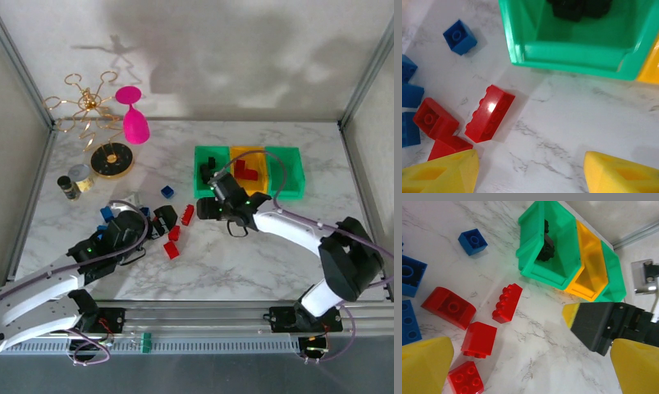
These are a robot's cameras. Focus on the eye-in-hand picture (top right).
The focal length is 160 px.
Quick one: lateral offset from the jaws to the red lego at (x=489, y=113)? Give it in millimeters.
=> 45 mm left
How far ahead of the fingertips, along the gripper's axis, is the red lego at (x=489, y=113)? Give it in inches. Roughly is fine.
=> 3 in
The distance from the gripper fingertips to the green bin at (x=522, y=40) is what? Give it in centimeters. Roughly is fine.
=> 11 cm
